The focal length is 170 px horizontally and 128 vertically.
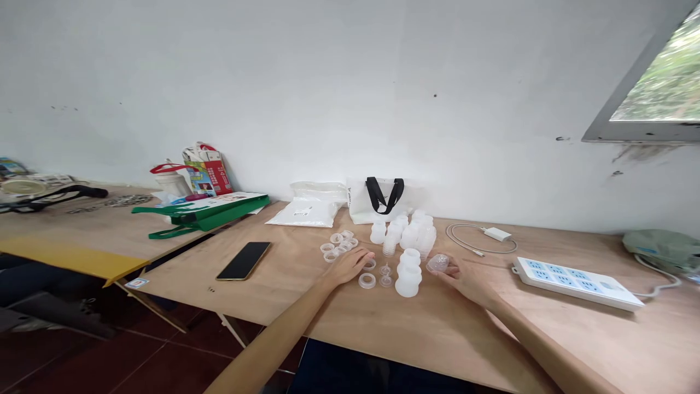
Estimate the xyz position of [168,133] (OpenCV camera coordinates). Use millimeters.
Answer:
(-1037, -482, 973)

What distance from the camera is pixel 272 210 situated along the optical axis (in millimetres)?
828

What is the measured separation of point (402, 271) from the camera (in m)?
0.390

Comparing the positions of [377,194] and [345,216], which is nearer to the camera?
[377,194]

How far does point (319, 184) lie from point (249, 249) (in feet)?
1.444

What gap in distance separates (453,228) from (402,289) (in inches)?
17.08

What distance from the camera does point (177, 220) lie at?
71.8 centimetres

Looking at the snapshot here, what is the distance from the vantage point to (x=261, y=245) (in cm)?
58.6

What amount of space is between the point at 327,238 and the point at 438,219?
1.581 feet

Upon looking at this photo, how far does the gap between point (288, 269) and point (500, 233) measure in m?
0.730

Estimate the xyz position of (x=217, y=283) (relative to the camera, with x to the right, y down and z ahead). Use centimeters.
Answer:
(-35.0, 28.7, 44.5)

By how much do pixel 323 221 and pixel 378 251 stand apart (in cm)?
25.5

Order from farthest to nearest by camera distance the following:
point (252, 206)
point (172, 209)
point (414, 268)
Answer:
point (252, 206) → point (172, 209) → point (414, 268)

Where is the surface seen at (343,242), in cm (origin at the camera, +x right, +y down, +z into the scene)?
(-3.7, 19.1, 57.1)

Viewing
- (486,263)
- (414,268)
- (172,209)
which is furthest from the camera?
(172,209)

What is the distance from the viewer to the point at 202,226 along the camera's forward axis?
642 millimetres

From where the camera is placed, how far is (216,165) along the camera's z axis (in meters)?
0.853

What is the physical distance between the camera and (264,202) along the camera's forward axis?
2.959ft

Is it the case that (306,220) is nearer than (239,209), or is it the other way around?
(306,220)

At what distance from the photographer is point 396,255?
540 mm

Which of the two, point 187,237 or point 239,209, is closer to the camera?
point 187,237

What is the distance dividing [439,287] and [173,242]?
2.835 feet

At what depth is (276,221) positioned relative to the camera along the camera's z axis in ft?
2.329
